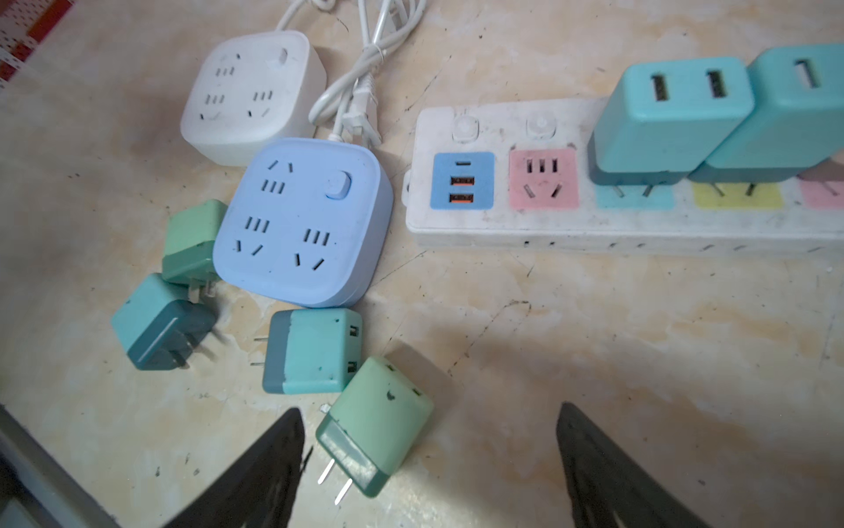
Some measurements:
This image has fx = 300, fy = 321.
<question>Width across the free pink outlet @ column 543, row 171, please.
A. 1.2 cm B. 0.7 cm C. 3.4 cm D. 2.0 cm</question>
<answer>C.</answer>
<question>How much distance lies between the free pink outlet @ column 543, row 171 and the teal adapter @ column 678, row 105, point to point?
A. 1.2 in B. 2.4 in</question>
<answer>B.</answer>
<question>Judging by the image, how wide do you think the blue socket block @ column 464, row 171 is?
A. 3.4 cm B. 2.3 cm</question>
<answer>A.</answer>
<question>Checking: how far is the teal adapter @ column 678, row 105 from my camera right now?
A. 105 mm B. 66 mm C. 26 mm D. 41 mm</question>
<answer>A.</answer>
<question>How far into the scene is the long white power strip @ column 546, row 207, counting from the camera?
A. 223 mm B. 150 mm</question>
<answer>B.</answer>
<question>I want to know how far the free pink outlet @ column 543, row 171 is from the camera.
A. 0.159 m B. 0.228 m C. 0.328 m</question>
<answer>A.</answer>
